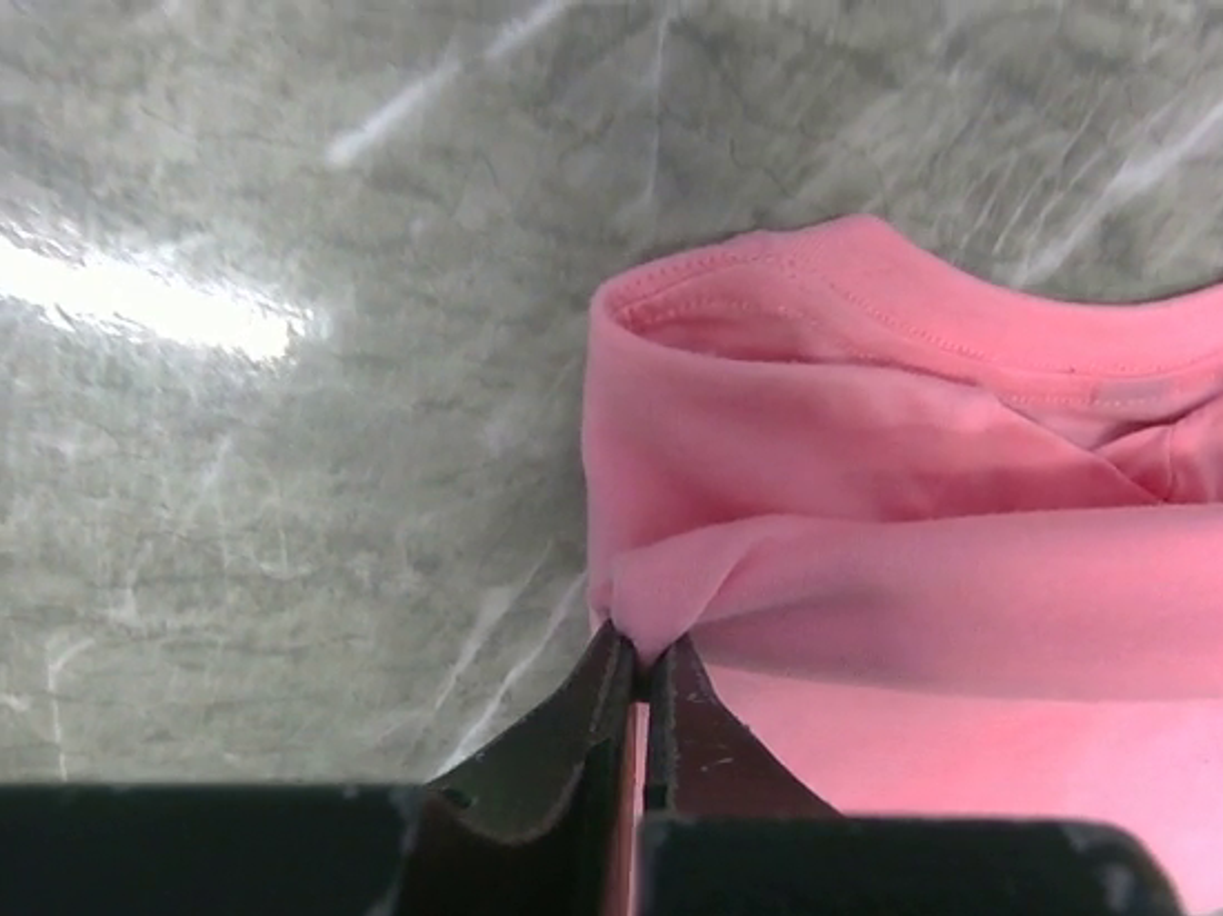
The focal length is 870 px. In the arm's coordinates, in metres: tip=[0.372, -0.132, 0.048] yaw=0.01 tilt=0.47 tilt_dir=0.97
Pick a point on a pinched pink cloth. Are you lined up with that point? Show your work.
Pinched pink cloth: pixel (1003, 554)
Spot straight below the gripper: (618, 563)
Offset right in the picture ~ 0.077 m
Offset up in the picture ~ -0.002 m
Picture right, in the arm's axes = (cos(yaw), sin(yaw)) = (cos(0.01), sin(0.01)) = (1.000, 0.010)
Picture up, in the arm's axes = (-sin(yaw), cos(yaw)) = (-0.010, 1.000)
Move = offset right * picture right + offset up * picture up = 0.077 * (1.000, 0.010) + (-0.002) * (-0.010, 1.000) = (0.077, -0.001) m
Goal = tip + move = (0.372, -0.132) + (0.077, -0.001) = (0.449, -0.133) m
Distance to move = sqrt(0.077**2 + (-0.001)**2) = 0.077 m
Lined up (within 0.02 m)? 0.077 >= 0.02, so no
